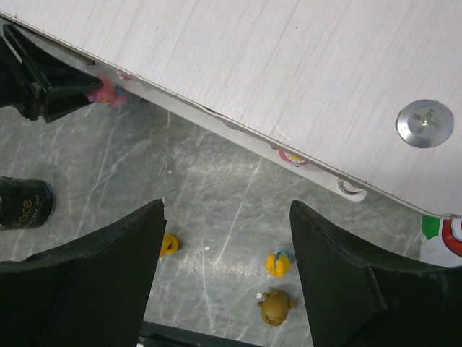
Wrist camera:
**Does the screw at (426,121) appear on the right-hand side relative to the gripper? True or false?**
true

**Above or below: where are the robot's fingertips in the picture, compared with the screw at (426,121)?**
below

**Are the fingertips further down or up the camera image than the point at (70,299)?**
up

